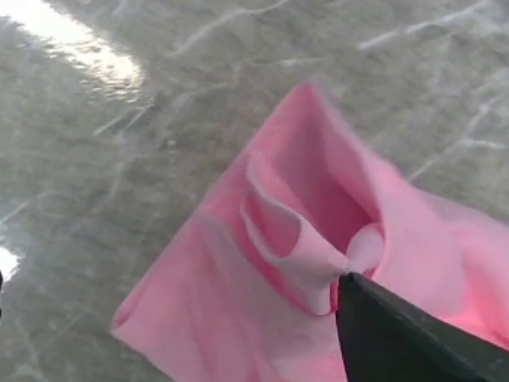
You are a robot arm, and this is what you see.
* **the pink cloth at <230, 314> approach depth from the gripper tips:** 7.9 cm
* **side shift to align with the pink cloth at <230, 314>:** right 2.7 cm
